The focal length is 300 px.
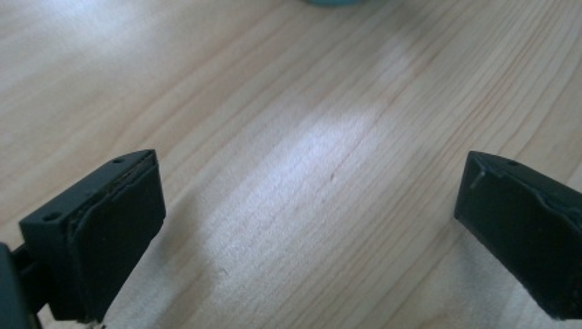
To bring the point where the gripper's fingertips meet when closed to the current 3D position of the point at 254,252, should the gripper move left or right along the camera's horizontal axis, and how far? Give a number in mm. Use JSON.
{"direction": "left", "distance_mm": 22}

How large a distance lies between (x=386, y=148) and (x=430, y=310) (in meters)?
0.057

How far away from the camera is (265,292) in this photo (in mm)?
95

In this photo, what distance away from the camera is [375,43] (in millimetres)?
137

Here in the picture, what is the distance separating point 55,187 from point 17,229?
18 mm

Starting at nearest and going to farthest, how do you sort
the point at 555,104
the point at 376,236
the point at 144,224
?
the point at 144,224, the point at 376,236, the point at 555,104

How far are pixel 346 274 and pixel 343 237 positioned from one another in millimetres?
12

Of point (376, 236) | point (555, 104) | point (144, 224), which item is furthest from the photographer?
point (555, 104)

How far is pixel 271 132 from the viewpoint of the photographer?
0.388 feet

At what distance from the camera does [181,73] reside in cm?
13.1

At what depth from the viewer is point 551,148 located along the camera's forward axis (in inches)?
4.48

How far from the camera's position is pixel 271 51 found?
135 millimetres

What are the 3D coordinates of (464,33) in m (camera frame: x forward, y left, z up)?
(0.139, -0.081, 0.062)

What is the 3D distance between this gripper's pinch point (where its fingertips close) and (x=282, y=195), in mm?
16

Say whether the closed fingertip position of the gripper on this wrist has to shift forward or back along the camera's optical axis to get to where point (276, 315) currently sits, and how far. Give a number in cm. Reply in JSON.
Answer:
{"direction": "back", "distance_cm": 2.0}

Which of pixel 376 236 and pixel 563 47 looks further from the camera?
pixel 563 47

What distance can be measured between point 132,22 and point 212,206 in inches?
4.12

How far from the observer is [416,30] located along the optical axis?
0.459 ft

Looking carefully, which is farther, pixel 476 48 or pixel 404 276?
pixel 476 48

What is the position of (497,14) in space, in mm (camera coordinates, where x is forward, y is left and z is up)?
(143, -100, 73)

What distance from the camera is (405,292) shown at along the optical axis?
0.094m

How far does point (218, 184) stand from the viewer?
110 mm

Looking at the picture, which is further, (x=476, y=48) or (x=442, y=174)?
(x=476, y=48)

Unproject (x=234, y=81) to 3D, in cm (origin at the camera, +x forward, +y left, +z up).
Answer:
(12.9, 2.5, 3.6)

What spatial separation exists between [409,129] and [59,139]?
0.140 metres

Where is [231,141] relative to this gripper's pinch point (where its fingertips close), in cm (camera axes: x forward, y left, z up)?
(0.5, 3.3, 1.1)

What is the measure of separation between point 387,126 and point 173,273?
9.5cm
